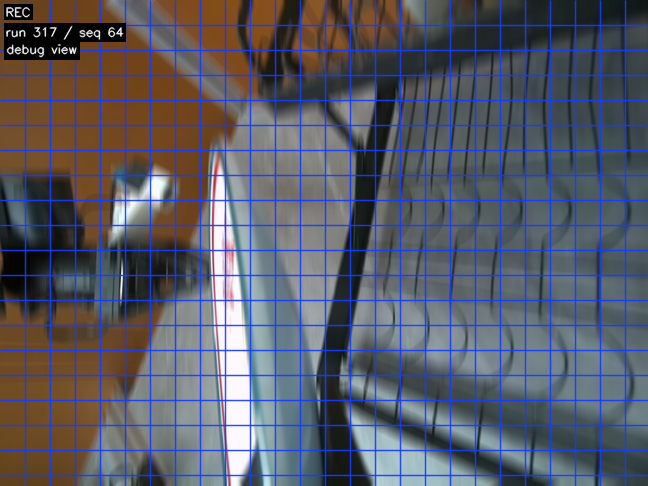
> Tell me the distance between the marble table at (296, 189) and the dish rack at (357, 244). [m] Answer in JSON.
{"answer_m": 0.211}
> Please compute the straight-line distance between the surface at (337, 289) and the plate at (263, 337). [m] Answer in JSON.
{"answer_m": 0.253}
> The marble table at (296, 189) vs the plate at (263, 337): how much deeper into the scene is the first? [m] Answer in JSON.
{"answer_m": 0.434}
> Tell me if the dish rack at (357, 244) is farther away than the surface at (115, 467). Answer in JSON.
{"answer": false}
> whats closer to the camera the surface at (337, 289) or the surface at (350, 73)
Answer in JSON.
{"answer": "surface at (350, 73)"}
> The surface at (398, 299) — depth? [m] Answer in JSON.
{"answer_m": 0.341}
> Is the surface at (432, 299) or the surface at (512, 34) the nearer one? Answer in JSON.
{"answer": "surface at (512, 34)"}
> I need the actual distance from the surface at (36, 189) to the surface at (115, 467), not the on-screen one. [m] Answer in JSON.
{"answer_m": 0.581}
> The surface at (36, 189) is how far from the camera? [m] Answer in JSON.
{"answer_m": 0.244}
